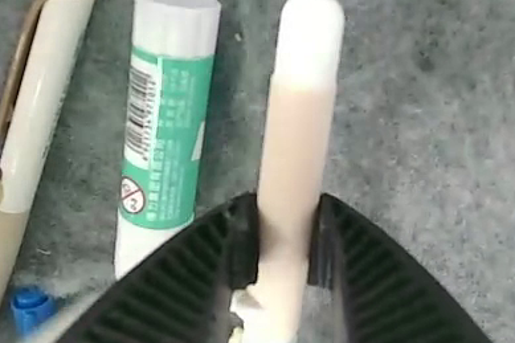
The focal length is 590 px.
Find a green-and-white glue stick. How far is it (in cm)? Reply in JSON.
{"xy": [160, 125], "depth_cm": 14.5}
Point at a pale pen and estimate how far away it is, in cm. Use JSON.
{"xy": [298, 92], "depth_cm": 11.7}
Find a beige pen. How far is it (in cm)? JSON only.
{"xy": [29, 135], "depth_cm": 15.6}
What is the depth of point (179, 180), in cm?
15.2
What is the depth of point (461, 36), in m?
0.15
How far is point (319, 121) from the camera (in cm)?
12.0
